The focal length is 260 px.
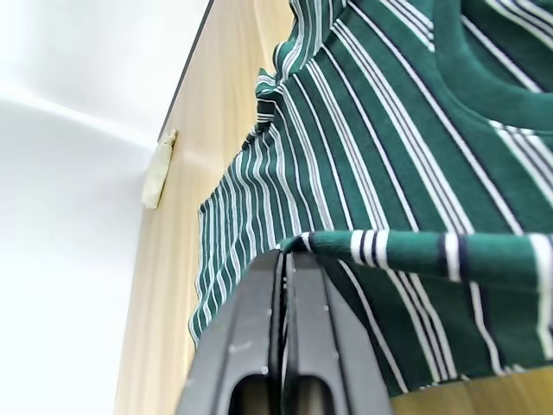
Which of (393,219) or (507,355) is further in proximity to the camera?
(393,219)

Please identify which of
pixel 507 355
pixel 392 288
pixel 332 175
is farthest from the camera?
pixel 332 175

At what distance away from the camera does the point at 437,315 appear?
3.09 inches

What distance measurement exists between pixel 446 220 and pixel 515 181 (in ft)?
0.093

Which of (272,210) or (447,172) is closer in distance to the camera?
(447,172)

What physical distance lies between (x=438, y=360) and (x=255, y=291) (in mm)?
61

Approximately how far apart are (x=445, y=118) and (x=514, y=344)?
0.071 meters

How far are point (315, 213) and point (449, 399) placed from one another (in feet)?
0.294

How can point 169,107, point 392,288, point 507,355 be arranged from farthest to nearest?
point 169,107, point 392,288, point 507,355

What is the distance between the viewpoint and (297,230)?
0.141 metres

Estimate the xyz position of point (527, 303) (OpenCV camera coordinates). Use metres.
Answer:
(0.059, 0.019, 0.062)

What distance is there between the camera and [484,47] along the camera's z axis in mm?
114

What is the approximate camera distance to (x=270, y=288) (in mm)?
64

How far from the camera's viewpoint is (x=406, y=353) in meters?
0.085

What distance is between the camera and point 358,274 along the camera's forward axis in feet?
0.323

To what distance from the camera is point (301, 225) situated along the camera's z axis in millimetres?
140

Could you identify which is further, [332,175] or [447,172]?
[332,175]

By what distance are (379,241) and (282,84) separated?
155 mm

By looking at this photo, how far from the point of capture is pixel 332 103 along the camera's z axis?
0.453 ft

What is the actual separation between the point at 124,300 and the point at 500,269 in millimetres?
868

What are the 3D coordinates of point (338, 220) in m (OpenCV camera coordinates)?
(0.028, -0.002, 0.128)

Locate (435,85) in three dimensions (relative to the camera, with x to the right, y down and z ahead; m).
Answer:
(0.056, -0.051, 0.095)

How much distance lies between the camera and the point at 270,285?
2.54 inches
